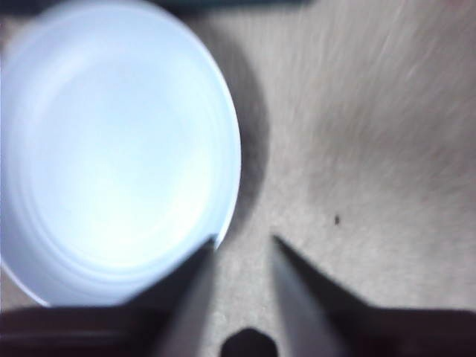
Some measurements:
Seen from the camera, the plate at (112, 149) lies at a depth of 9.1 inches.
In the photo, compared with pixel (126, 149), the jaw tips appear lower.
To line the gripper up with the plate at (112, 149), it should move 3.6 inches to the left and 0.3 inches up.
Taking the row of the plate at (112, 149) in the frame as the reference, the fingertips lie below it.
